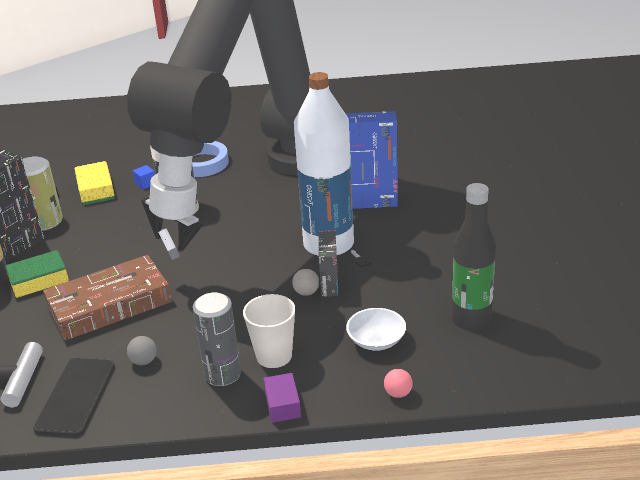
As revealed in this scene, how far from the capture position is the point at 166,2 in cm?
434.4

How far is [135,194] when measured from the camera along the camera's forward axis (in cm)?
177.5

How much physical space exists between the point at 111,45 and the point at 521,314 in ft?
10.529

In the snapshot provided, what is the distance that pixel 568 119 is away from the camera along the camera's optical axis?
6.322 feet

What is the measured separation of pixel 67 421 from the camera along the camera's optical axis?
4.168 feet

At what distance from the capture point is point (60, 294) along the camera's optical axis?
1.463 metres

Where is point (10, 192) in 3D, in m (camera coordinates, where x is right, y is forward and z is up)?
(-0.526, 1.575, 0.081)

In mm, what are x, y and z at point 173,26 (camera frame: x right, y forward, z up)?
(-688, 4349, 1002)

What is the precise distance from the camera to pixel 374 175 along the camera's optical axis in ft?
5.412

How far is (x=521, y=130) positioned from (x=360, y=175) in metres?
0.436

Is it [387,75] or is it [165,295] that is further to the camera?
[387,75]

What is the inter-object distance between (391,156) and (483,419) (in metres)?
0.548

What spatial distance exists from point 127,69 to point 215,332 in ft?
9.570

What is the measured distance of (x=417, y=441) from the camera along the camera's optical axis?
2126 mm

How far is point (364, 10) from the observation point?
4381 mm

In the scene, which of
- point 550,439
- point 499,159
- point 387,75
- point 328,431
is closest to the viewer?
point 550,439

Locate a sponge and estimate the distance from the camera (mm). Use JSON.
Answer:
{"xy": [37, 273], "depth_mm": 1522}

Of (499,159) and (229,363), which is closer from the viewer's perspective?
(229,363)
